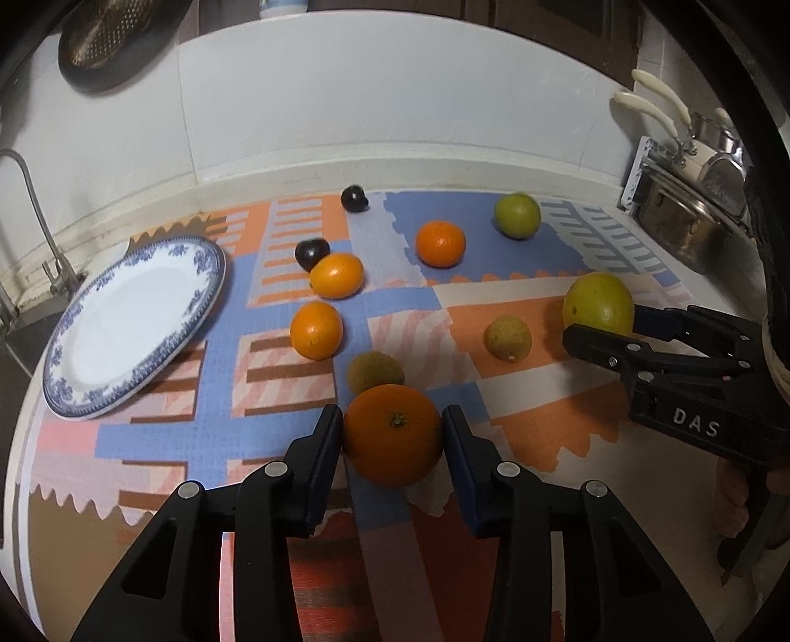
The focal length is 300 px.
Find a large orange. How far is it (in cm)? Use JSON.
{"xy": [390, 424], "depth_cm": 10.2}
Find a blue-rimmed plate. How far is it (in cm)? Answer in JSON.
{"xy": [141, 310], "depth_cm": 19.5}
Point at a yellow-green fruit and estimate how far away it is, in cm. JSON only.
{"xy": [599, 301], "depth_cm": 14.2}
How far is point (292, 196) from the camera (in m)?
0.33
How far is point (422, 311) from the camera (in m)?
0.20
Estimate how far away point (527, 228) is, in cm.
26.0
